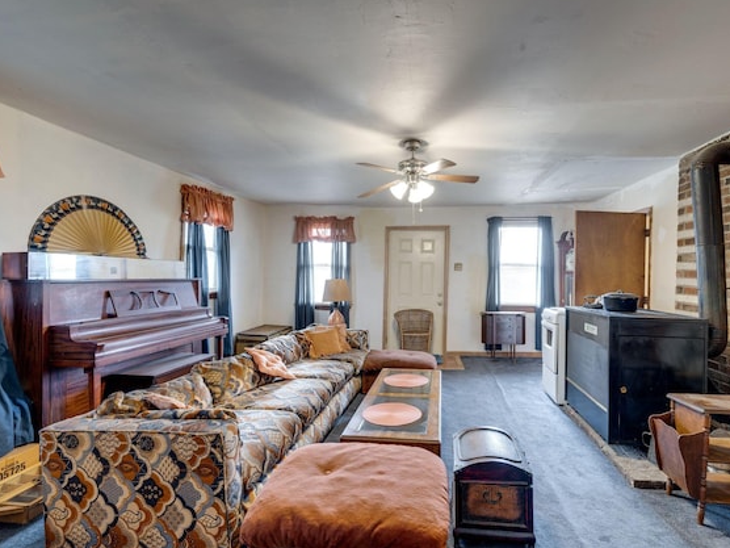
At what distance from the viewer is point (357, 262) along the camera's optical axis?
21.0ft

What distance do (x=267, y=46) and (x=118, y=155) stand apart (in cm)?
243

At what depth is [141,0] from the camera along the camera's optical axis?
158 cm

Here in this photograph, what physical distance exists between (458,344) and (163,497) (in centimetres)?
502

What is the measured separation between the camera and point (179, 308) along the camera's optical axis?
371 centimetres

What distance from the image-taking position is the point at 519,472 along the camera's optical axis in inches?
72.7

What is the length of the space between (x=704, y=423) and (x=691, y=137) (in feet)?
7.00

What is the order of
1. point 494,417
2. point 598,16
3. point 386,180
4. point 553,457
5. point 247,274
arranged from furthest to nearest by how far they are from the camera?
1. point 247,274
2. point 386,180
3. point 494,417
4. point 553,457
5. point 598,16

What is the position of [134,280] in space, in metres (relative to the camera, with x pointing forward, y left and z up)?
(3.32, 1.85, -0.05)

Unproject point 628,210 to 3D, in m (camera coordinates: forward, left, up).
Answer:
(4.71, -3.05, 0.73)

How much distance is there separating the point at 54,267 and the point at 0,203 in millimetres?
506

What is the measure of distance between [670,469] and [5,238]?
14.2 ft

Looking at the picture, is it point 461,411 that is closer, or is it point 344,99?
point 344,99

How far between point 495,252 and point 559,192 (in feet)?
4.18

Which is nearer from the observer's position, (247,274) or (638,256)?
(638,256)

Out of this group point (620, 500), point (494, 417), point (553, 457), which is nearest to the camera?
point (620, 500)

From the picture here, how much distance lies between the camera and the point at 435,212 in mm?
6260

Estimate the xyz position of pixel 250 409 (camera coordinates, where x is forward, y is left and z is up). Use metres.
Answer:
(2.64, 0.73, -0.87)

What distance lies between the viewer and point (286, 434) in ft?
7.81

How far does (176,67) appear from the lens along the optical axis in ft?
6.89

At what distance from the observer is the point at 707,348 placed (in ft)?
9.16

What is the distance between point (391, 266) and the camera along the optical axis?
20.9ft

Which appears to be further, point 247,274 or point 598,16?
point 247,274
